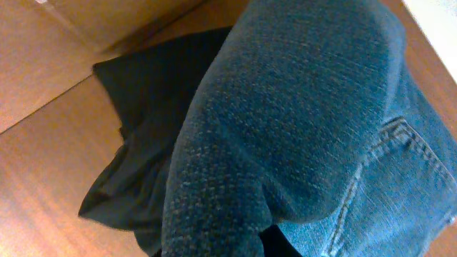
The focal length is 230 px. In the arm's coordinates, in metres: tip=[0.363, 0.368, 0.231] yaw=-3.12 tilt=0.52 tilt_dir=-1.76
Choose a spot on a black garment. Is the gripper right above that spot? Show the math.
Black garment: pixel (150, 78)
Spot straight below the gripper: (209, 160)
Error right in the picture ≈ -0.074 m
Error up in the picture ≈ 0.102 m
Picture right, in the arm's axes = (cos(yaw), sin(yaw)) = (cos(-3.12), sin(-3.12)) = (-1.000, -0.022)
Picture up, in the arm's axes = (-sin(yaw), cos(yaw)) = (0.022, -1.000)
Move = error right × picture right + error up × picture up = -0.074 × (-1.000, -0.022) + 0.102 × (0.022, -1.000) = (0.076, -0.100) m
New position = tip + move = (0.363, 0.368) + (0.076, -0.100) = (0.439, 0.268) m
Distance to move = √(0.076² + (-0.100)²) = 0.126 m
Lined up (within 0.02 m)? 0.126 ≥ 0.02, so no
